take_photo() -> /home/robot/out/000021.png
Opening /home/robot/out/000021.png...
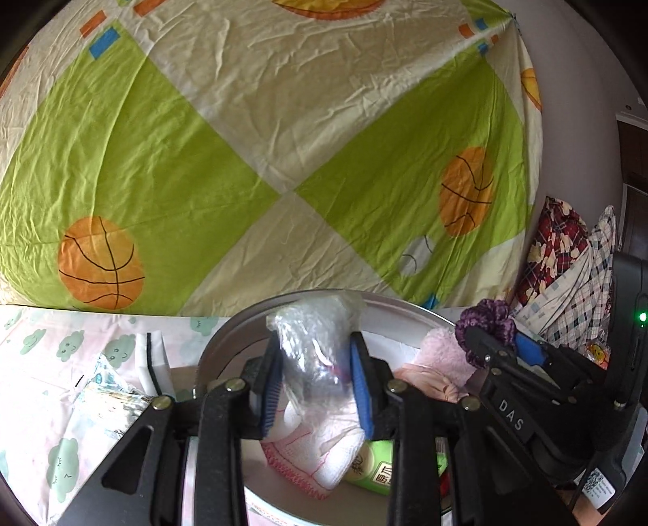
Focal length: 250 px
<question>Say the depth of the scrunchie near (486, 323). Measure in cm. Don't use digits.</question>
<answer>sixteen centimetres</answer>
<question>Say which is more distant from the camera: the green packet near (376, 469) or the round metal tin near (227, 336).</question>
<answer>the round metal tin</answer>
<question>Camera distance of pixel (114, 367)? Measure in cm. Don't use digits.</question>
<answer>twenty centimetres</answer>
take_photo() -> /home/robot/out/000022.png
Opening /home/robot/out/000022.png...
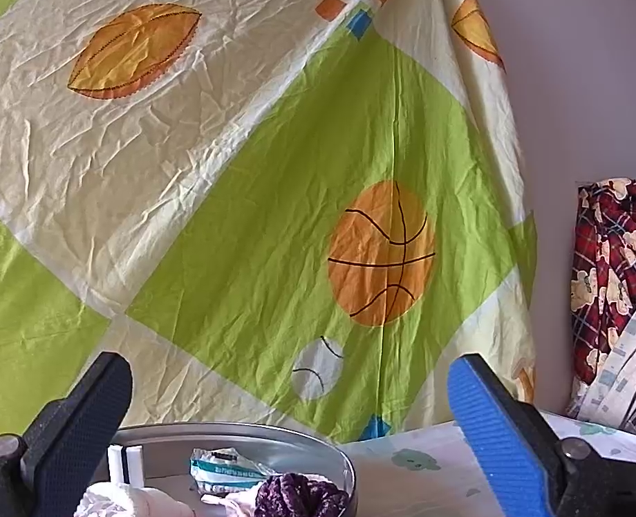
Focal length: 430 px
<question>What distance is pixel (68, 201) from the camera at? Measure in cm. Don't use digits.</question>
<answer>thirty-seven centimetres</answer>
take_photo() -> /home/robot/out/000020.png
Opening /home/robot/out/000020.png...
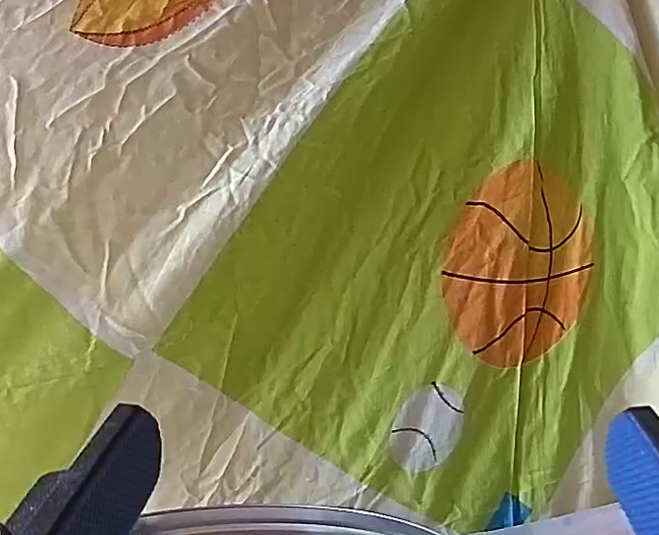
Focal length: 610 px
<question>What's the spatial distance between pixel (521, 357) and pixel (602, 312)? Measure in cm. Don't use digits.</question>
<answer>eight centimetres</answer>
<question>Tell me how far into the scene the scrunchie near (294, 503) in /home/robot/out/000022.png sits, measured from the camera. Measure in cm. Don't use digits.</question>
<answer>twenty-one centimetres</answer>
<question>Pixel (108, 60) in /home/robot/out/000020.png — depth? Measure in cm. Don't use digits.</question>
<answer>forty-two centimetres</answer>
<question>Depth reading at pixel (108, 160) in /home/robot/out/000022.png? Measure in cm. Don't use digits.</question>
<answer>thirty-nine centimetres</answer>
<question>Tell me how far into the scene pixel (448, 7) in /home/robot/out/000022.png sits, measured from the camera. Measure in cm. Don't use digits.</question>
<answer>fifty-three centimetres</answer>
